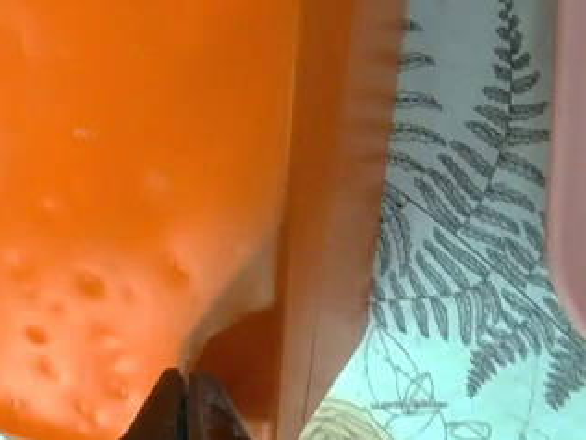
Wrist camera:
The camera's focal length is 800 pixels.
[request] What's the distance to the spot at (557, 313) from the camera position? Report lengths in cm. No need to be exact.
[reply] 19 centimeters
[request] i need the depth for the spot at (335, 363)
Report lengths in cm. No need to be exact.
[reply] 18 centimeters
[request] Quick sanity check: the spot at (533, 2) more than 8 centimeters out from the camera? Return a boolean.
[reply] true
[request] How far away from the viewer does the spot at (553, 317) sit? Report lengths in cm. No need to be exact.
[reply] 19 centimeters
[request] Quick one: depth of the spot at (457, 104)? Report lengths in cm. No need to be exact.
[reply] 18 centimeters
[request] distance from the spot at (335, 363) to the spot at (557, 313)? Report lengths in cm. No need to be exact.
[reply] 5 centimeters
